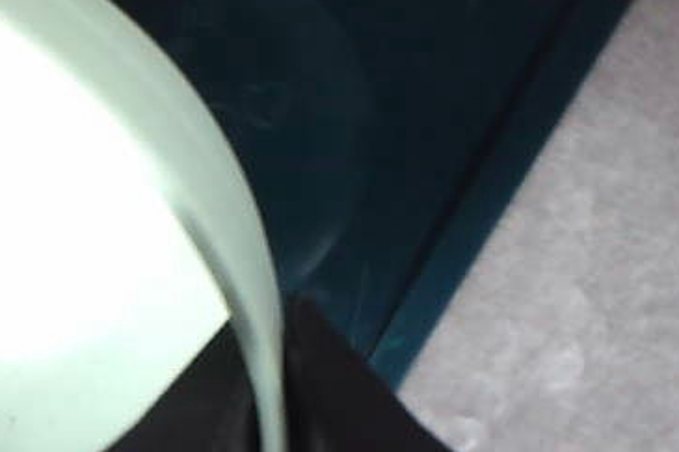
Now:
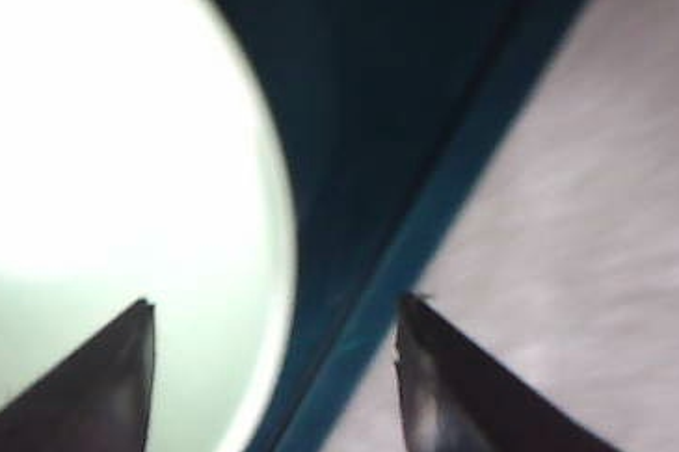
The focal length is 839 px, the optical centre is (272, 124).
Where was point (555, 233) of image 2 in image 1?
[589, 241]
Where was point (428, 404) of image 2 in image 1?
on the gripper
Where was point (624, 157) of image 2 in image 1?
[652, 172]
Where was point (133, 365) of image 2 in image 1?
on the gripper
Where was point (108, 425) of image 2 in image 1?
on the gripper
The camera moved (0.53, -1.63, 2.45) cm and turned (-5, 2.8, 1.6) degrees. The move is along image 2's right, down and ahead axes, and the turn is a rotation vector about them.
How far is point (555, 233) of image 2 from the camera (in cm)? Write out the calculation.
Match in image 1: (589, 241)
Lens distortion: small
With the camera's turn undone = (589, 241) rotated by (5, -2.8, -1.6) degrees = (543, 158)
Shift in y = 158 − 233 = -75 px
Pixels from centre = 158 − 124 = 34 px
Depth = (focal length × move down − pixels from centre × move ahead) ÷ shift = (839 × (-1.63) − 34 × 2.45) ÷ (-75) = (-1367.57 − 83.3) ÷ (-75) = -1450.87 ÷ (-75) = 19.3 cm
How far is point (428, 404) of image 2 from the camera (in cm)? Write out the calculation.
Match in image 1: it moves with the camera, so can't triangulate
Estimated depth ≈ 10.3 cm
